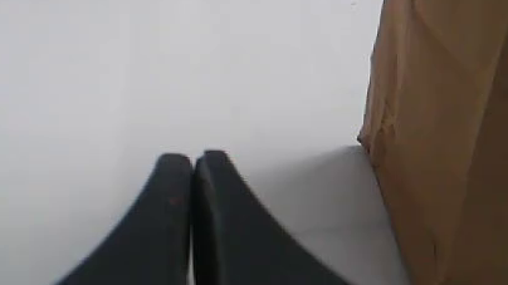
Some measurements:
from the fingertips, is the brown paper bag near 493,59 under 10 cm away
No.
